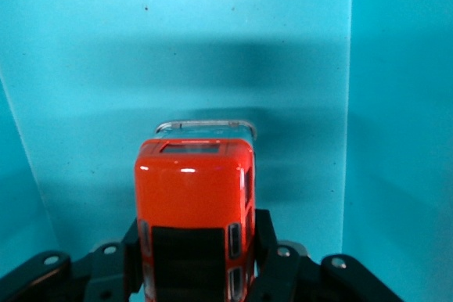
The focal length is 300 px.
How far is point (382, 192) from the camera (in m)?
0.17
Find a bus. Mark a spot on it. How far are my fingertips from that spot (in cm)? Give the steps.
Where the fingertips would meet: pixel (207, 225), depth ~ 16.4 cm
Bus: pixel (195, 169), depth ~ 10.6 cm
Ahead = object depth - fingertip depth = 10.6 - 16.4 = -5.8 cm
Right of the fingertips ~ 0.0 cm
Down from the fingertips ~ -4.1 cm
Distance = sqrt(ahead**2 + right**2 + down**2) = sqrt((-5.8)**2 + 0.0**2 + (-4.1)**2) = 7.1 cm
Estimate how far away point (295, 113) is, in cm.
20.4
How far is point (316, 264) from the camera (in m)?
0.11
